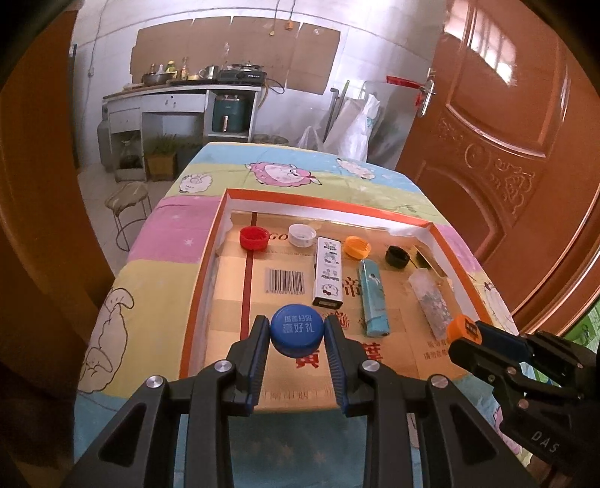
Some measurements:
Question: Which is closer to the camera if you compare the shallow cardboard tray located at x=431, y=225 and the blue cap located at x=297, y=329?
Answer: the blue cap

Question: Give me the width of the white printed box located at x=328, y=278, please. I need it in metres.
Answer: 0.026 m

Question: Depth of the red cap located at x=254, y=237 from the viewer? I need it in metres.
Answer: 0.235 m

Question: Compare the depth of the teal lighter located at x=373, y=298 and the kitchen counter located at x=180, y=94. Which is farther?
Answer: the kitchen counter

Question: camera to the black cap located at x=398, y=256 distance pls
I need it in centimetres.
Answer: 26.5 cm

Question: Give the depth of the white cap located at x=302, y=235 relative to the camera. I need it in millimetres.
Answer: 247 mm

